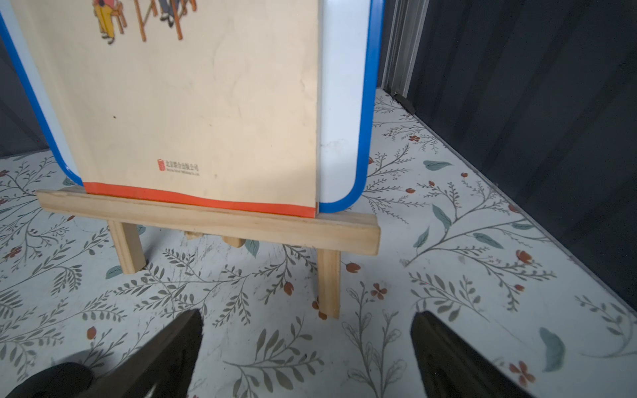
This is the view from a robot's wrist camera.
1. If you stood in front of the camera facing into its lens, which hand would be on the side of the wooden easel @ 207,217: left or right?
right
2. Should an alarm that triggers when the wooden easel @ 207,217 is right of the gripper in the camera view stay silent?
yes
